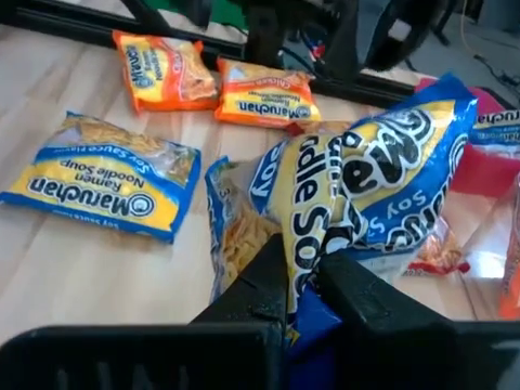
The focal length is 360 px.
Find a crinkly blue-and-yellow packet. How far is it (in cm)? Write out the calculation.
Pixel: (111, 178)
Edges: (35, 158), (192, 193)
Apparent size = √((192 − 35)² + (193 − 158)²) = 161 px
True size ≈ 13.0 cm
Depth = focal length × true size / apparent size = 360 × 13.0 / 161 = 29.1 cm
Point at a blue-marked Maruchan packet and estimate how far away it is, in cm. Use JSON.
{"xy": [512, 134], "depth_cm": 42.4}
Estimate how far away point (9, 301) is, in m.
0.232
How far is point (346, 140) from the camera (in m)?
0.098
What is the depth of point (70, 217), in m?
0.286
